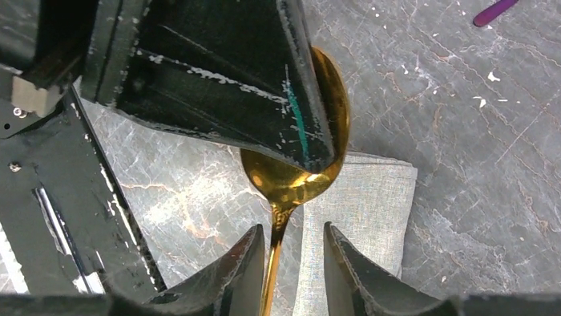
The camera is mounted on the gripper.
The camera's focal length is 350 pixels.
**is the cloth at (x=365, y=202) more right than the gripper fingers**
Yes.

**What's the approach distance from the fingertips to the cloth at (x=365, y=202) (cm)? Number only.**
9.3

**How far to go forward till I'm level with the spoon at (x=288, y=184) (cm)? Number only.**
1.2

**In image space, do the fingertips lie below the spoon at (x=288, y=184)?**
Yes.

